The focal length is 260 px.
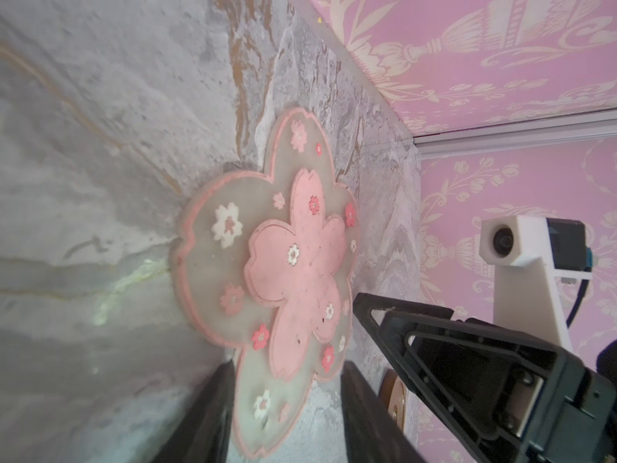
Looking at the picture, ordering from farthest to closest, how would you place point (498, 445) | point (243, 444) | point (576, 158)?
point (576, 158), point (498, 445), point (243, 444)

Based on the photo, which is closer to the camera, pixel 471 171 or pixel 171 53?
pixel 171 53

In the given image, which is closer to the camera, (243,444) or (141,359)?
(141,359)

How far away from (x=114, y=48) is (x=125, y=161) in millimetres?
27

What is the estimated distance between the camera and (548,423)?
0.131 metres

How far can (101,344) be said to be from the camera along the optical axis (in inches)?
2.40

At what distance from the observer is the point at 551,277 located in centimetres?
17.3

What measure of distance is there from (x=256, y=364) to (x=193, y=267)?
0.054 meters

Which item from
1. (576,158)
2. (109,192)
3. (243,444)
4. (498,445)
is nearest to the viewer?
(109,192)

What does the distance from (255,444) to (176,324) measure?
70mm

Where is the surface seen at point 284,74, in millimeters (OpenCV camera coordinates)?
(-12, -72, 126)

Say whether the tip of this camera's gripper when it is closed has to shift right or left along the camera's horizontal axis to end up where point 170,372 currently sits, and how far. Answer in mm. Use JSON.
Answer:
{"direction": "left", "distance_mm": 34}

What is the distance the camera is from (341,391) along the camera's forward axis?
0.093 metres

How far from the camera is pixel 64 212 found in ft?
0.177

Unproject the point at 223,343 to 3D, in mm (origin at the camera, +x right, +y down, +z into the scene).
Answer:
(-32, 39, 95)

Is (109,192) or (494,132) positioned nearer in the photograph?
(109,192)

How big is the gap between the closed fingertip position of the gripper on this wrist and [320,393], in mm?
87

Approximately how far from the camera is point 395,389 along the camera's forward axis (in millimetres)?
297

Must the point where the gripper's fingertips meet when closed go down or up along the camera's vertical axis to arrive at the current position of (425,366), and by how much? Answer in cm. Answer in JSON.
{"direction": "down", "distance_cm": 2.5}

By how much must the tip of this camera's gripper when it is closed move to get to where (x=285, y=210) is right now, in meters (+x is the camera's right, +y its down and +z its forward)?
(-0.003, -0.059, 0.032)

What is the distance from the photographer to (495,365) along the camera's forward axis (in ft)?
0.481

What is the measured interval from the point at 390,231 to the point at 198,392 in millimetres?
265

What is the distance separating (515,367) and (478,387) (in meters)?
0.021

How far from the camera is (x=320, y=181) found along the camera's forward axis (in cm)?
15.6

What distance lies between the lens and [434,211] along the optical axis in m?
0.564

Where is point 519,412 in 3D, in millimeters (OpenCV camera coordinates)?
(100, 81, 135)

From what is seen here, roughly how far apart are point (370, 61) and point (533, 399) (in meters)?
0.264
